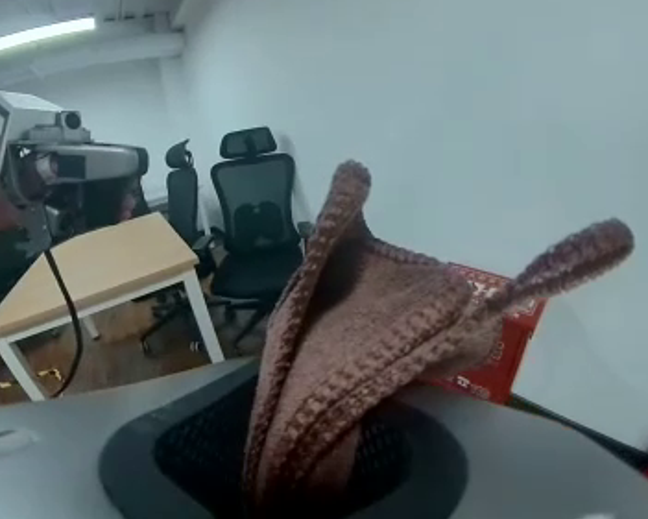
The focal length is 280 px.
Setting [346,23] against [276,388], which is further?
[346,23]

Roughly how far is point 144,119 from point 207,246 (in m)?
2.08

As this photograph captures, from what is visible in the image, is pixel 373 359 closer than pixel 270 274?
Yes

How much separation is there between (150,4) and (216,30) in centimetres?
105.4

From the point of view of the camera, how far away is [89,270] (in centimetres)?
72.0

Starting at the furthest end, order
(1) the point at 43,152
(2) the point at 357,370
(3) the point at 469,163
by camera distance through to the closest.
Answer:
(3) the point at 469,163
(1) the point at 43,152
(2) the point at 357,370

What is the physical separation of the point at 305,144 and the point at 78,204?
1190 millimetres

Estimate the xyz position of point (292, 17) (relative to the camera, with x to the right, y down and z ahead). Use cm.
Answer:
(-12.3, -112.4, 102.2)

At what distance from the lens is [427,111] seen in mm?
805

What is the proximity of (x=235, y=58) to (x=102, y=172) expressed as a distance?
1786 mm

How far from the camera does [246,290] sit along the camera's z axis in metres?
1.14

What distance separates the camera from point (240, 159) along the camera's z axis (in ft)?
4.38

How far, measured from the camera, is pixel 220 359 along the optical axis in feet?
3.05

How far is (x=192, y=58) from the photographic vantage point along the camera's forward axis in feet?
6.12

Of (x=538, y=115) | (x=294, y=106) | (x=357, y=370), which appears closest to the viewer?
(x=357, y=370)

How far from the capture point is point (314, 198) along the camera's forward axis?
1.36 meters

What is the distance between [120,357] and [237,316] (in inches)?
26.18

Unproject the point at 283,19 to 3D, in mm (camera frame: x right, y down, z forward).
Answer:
(-173, -1159, 1061)

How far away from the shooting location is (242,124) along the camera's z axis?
1.65 metres

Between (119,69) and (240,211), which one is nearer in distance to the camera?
(240,211)

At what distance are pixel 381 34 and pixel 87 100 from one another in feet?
8.87

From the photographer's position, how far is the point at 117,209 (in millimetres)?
229

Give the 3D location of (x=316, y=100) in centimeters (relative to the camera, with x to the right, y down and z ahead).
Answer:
(-2.3, -70.3, 112.1)
